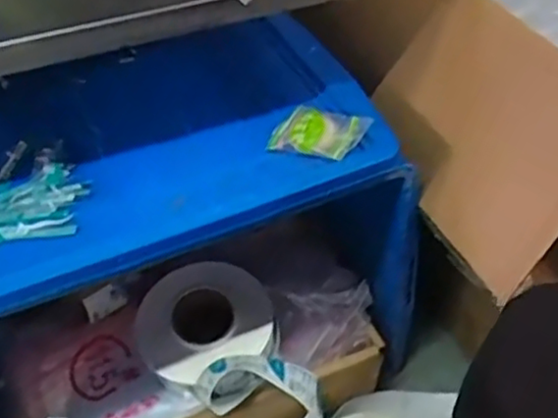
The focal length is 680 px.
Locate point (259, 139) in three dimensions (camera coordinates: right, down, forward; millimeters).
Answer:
(-22, -79, 777)

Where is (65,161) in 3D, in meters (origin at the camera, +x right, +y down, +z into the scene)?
(-0.238, -0.053, 0.770)

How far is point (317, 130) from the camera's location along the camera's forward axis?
0.732 metres

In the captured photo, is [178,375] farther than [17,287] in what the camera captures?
Yes

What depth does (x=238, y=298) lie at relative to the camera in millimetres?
919

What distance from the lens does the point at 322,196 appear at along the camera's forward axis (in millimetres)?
707

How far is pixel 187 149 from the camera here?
2.597ft

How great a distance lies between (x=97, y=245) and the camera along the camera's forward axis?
26.24 inches

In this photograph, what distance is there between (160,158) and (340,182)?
0.214m

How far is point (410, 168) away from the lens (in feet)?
2.379

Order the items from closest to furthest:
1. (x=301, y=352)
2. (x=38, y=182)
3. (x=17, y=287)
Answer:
1. (x=17, y=287)
2. (x=38, y=182)
3. (x=301, y=352)

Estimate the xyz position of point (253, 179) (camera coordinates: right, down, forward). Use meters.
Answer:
(-0.027, -0.032, 0.724)

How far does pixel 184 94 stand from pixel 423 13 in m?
0.314

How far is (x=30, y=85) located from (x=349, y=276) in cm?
49.1

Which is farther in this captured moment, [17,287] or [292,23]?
[292,23]

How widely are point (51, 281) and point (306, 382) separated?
33.8 cm

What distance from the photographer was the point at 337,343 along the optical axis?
3.046 ft

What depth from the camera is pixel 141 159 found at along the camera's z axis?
2.537 feet

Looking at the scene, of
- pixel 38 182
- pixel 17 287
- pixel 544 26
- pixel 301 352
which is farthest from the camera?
pixel 301 352

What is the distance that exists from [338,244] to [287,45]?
276 millimetres

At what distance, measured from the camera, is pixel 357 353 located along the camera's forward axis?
0.882 meters

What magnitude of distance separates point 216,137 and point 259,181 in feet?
0.372

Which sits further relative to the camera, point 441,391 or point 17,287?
point 441,391
